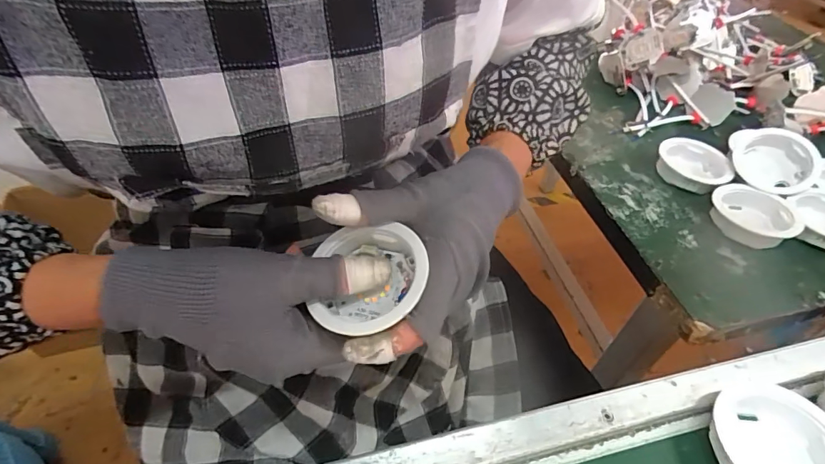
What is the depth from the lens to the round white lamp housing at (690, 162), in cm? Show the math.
Edges: (657, 151), (734, 177)
Physical size parallel to the image plane ≈ 8.6 cm
Size in the image = √((734 - 657)² + (177 - 151)²) = 81 px
Focal length ≈ 440 px
Distance = focal length × physical size / size in the image = 440 × 8.6 / 81 = 46.7 cm
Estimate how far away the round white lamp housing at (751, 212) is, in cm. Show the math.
Edges: (711, 195), (804, 228)
Physical size parallel to the image plane ≈ 9.4 cm
Size in the image = √((804 - 711)² + (228 - 195)²) = 99 px
Distance = focal length × physical size / size in the image = 440 × 9.4 / 99 = 41.8 cm
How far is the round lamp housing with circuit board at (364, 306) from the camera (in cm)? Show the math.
Edges: (312, 256), (427, 256)
Physical size parallel to the image plane ≈ 6.9 cm
Size in the image = 427 - 312 = 115 px
Distance = focal length × physical size / size in the image = 440 × 6.9 / 115 = 26.4 cm
